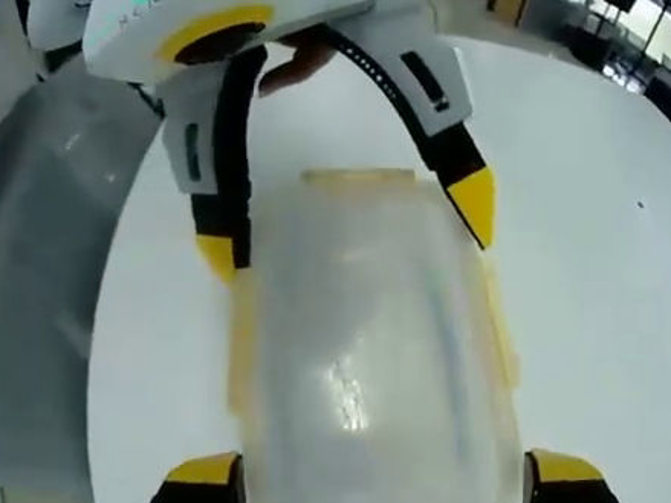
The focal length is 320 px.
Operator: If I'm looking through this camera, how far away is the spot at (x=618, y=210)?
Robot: I'd say 0.264 m.
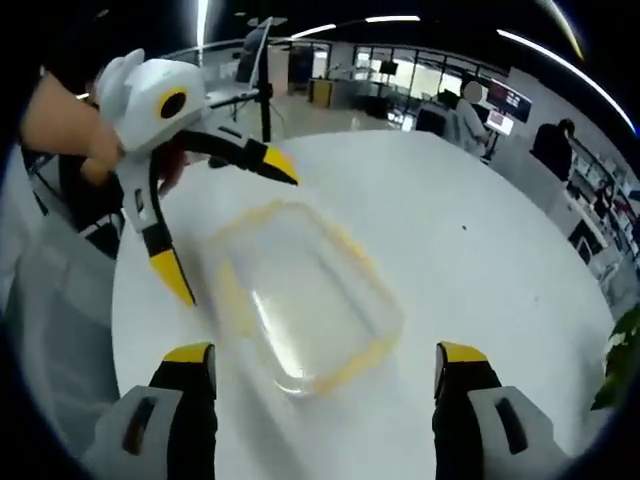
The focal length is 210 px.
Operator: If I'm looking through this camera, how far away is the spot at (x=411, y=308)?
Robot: I'd say 0.228 m.
